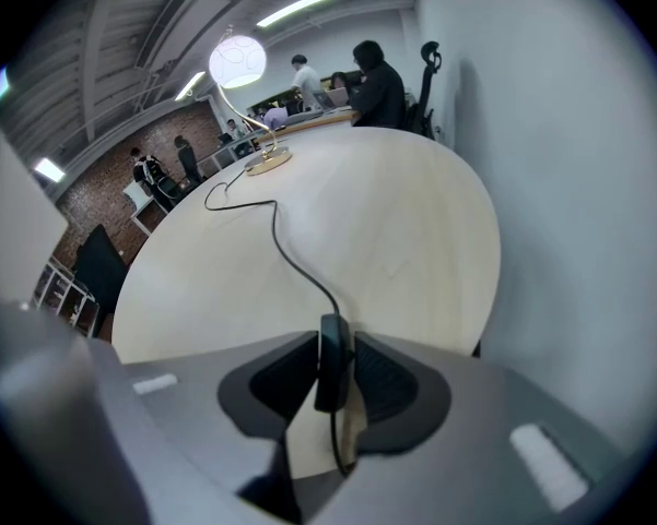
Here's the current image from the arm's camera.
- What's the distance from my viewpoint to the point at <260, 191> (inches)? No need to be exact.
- 13 inches
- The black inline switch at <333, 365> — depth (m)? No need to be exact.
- 0.10 metres
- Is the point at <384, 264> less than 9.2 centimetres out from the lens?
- no
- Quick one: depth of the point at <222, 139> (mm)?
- 2608 millimetres
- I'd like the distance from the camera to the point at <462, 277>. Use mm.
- 114 millimetres
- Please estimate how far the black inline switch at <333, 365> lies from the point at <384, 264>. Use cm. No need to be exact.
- 9 centimetres
